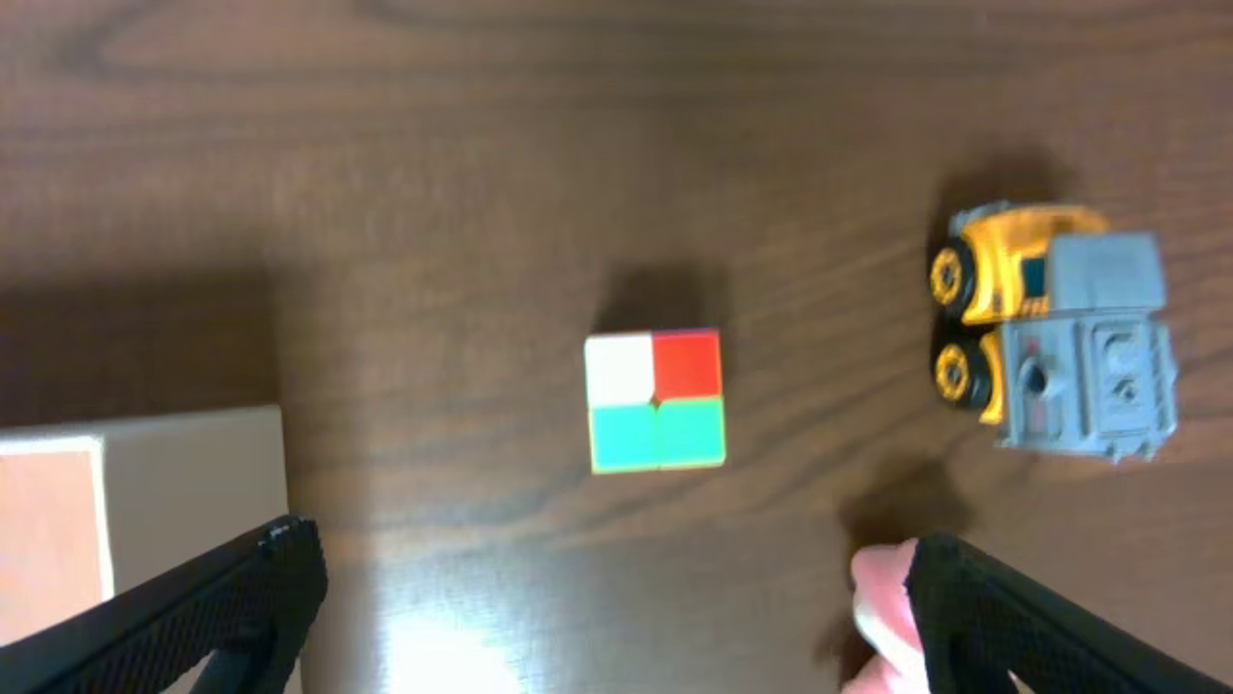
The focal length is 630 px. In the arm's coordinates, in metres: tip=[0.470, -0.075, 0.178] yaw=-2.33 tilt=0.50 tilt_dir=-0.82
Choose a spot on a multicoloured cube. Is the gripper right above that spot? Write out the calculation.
Multicoloured cube: pixel (652, 369)
Going straight down, the gripper lands at: (600, 463)
Error right in the image ≈ 0.019 m
Error up in the image ≈ 0.035 m
Image right, in the arm's axes = (cos(yaw), sin(yaw)) = (cos(-2.33), sin(-2.33)) = (-0.688, -0.725)
Image up, in the arm's axes = (-sin(yaw), cos(yaw)) = (0.725, -0.688)
Move = error right × image right + error up × image up = 0.019 × (-0.688, -0.725) + 0.035 × (0.725, -0.688) = (0.012, -0.038) m
New position = tip + move = (0.470, -0.075) + (0.012, -0.038) = (0.482, -0.113) m
Distance to move = √(0.012² + (-0.038)²) = 0.040 m
Lined up (within 0.02 m)? 0.040 ≥ 0.02, so no
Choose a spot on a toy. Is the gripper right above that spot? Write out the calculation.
Toy: pixel (1064, 376)
Going straight down, the gripper lands at: (600, 463)
Error right in the image ≈ 0.166 m
Error up in the image ≈ 0.032 m
Image right, in the arm's axes = (cos(yaw), sin(yaw)) = (cos(-2.33), sin(-2.33)) = (-0.688, -0.725)
Image up, in the arm's axes = (-sin(yaw), cos(yaw)) = (0.725, -0.688)
Move = error right × image right + error up × image up = 0.166 × (-0.688, -0.725) + 0.032 × (0.725, -0.688) = (-0.091, -0.142) m
New position = tip + move = (0.470, -0.075) + (-0.091, -0.142) = (0.379, -0.217) m
Distance to move = √((-0.091)² + (-0.142)²) = 0.169 m
Lined up (within 0.02 m)? 0.169 ≥ 0.02, so no
